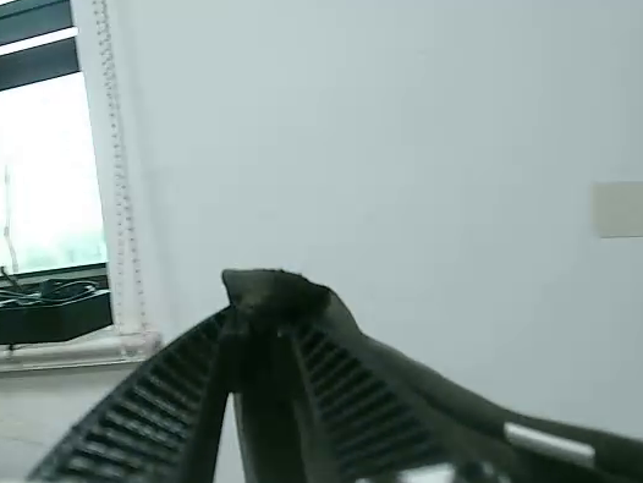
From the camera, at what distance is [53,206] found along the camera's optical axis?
3.358 feet

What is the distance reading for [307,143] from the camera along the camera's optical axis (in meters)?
0.67

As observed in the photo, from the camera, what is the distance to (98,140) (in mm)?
699

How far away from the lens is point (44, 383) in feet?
2.42

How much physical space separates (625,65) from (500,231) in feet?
0.72

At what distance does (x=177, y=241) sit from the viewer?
2.278ft

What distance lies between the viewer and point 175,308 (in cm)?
69.9

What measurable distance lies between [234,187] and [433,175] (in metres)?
0.24

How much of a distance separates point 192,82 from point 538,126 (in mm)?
414

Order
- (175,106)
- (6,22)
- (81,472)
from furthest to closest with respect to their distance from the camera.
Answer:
(6,22) > (175,106) > (81,472)

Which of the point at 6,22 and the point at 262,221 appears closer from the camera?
the point at 262,221

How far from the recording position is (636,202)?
61.5 cm

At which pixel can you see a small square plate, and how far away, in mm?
(621, 210), 618 mm

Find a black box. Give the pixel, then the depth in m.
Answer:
[39,319], 0.736 m

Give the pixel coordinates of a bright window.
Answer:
(16, 163)

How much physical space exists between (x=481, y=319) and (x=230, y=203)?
0.33 m

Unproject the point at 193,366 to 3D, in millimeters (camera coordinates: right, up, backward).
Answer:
(-25, -24, -106)

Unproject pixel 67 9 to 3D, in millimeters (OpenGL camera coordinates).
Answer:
(-374, 343, -791)

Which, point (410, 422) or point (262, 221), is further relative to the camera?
point (262, 221)

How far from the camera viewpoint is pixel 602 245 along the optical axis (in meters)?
0.62
